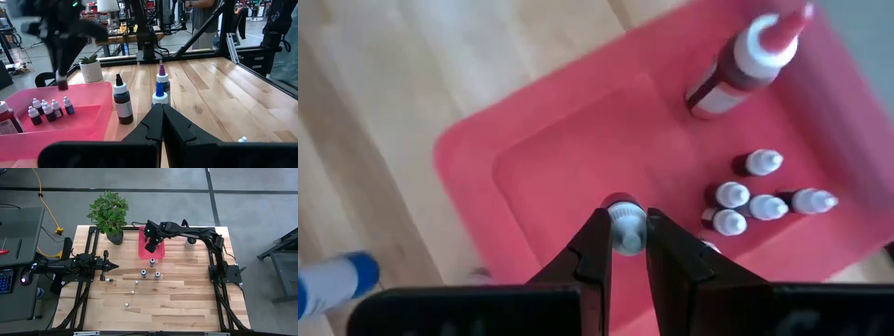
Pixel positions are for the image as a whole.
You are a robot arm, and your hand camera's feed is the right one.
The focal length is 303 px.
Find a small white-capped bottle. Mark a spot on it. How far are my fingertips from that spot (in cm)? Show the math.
Where the fingertips would meet: at (629, 220), depth ≈ 10.9 cm
Small white-capped bottle: at (626, 229), depth ≈ 10.4 cm
Forward = object depth − fingertip depth = 10.4 − 10.9 = -0.5 cm
Right of the fingertips ≈ -0.2 cm
Down from the fingertips ≈ 0.3 cm
Total distance = √(forward² + right² + down²) = √((-0.5)² + (-0.2)² + 0.3²) = 0.6 cm
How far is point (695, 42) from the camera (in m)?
0.250
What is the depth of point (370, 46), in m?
0.244
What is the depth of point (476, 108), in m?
0.243
